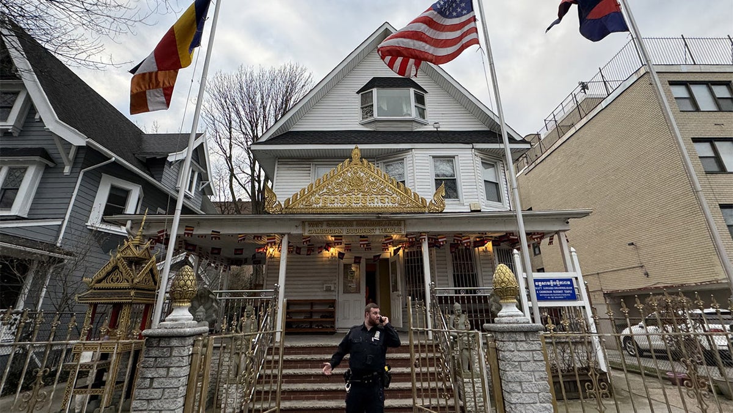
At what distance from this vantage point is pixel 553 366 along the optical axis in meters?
7.04

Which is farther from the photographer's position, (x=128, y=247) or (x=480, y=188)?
(x=480, y=188)

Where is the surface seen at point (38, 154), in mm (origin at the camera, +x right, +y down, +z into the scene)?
(-11145, -1762, 10633)

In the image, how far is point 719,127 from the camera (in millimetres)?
14039

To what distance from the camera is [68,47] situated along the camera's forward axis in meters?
5.45

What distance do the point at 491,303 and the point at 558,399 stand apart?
2.59m

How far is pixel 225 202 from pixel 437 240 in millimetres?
17953

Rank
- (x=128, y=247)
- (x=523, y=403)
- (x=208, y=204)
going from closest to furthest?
1. (x=523, y=403)
2. (x=128, y=247)
3. (x=208, y=204)

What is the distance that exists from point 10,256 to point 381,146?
1134cm

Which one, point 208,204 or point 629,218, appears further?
point 208,204

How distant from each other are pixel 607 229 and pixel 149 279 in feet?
63.9

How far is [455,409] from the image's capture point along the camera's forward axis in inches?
206

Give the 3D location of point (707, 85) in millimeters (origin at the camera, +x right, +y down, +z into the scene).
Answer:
(16223, -5762, 14922)

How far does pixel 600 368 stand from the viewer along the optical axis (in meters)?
6.99

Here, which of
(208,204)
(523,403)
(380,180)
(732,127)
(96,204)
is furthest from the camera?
(208,204)

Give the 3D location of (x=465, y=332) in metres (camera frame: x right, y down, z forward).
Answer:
(1.44, 1.83, 4.55)

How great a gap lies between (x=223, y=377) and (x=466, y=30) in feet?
27.0

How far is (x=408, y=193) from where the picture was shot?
9352mm

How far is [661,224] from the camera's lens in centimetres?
1355

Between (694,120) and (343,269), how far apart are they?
17107 mm

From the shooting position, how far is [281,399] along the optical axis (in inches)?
232

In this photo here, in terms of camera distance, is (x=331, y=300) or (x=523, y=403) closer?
(x=523, y=403)

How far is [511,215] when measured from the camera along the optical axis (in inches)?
332
